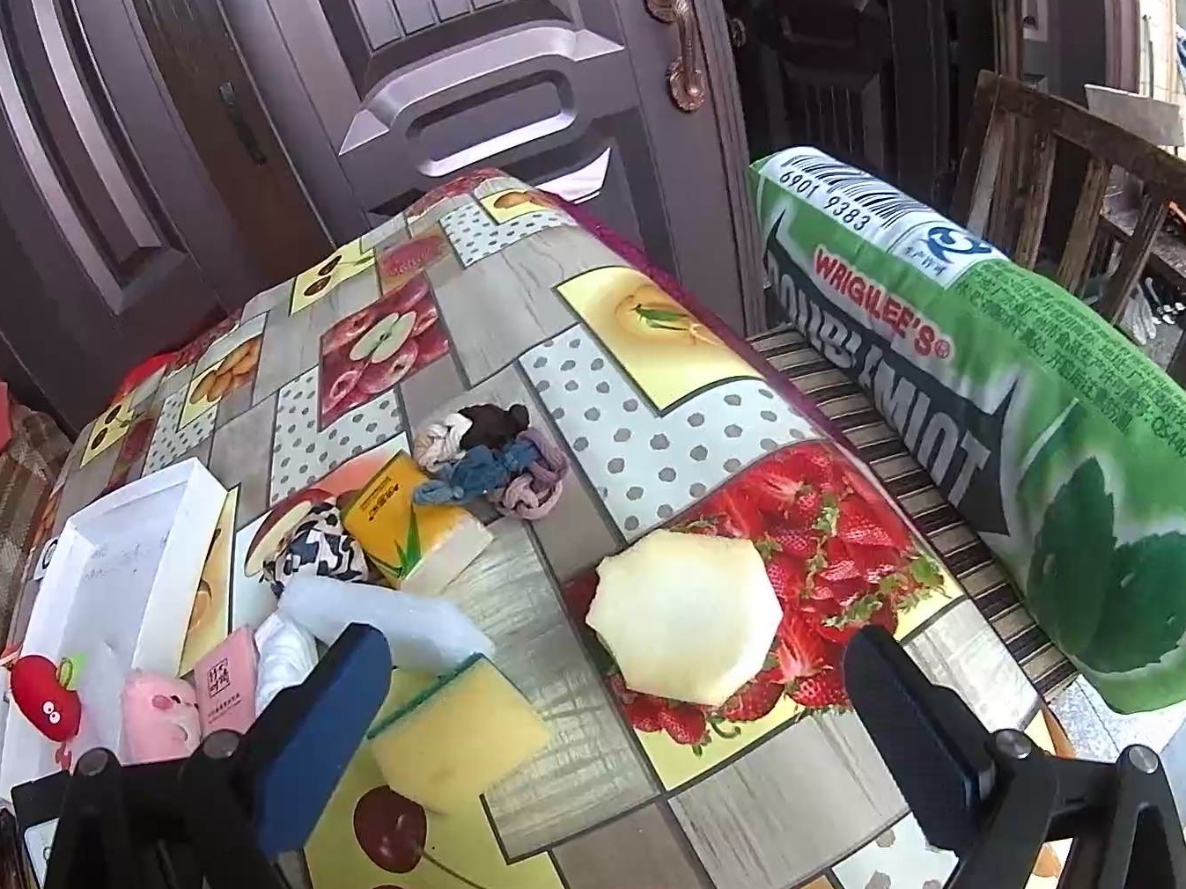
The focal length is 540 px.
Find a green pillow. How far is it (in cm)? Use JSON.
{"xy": [1064, 437], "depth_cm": 25.4}
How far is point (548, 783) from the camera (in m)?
0.185
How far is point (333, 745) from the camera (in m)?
0.079
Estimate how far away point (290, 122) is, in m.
0.623
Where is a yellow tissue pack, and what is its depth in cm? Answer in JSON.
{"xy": [412, 517], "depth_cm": 24.8}
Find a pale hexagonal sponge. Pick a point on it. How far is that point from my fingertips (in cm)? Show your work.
Where the fingertips would meet: at (621, 619), depth: about 12.9 cm
Pale hexagonal sponge: at (685, 615), depth: about 18.8 cm
Forward = object depth - fingertip depth = 18.8 - 12.9 = 5.9 cm
Right of the fingertips: about 2.3 cm
Down from the fingertips: about 1.6 cm
Distance = sqrt(forward^2 + right^2 + down^2) = sqrt(5.9^2 + 2.3^2 + 1.6^2) = 6.5 cm
